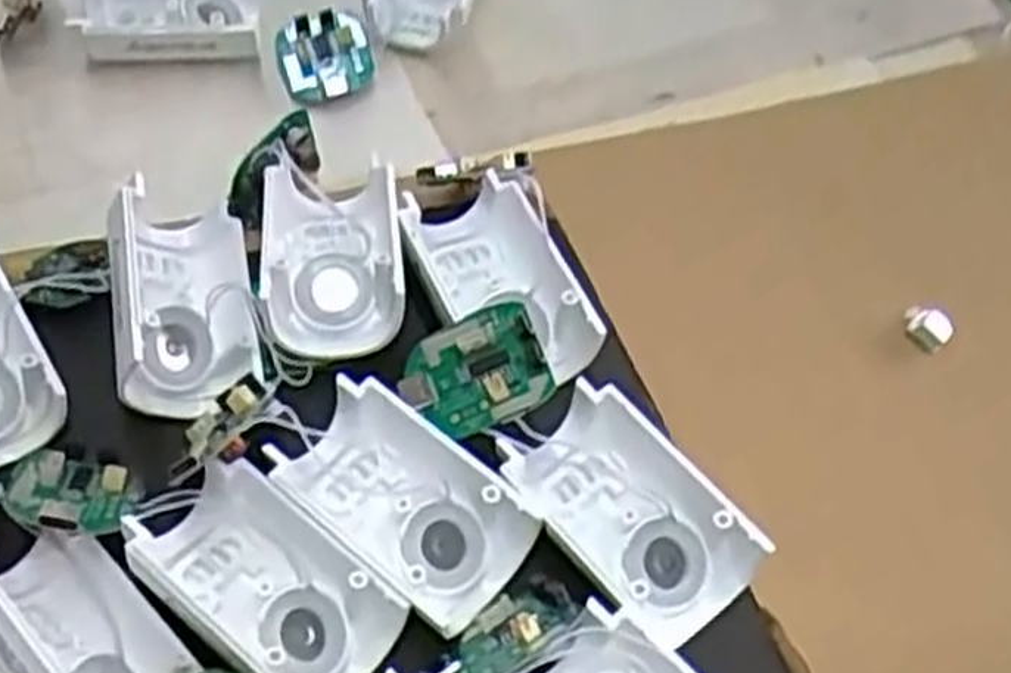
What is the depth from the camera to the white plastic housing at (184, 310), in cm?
29.5
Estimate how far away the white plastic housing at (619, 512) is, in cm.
27.0
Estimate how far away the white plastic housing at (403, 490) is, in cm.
27.0
